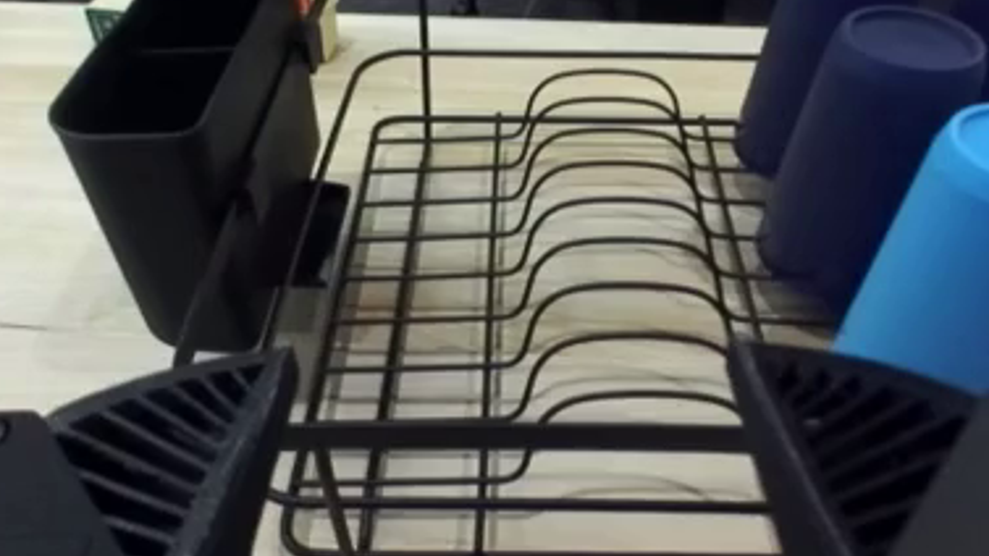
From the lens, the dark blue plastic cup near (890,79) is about 334 mm away.
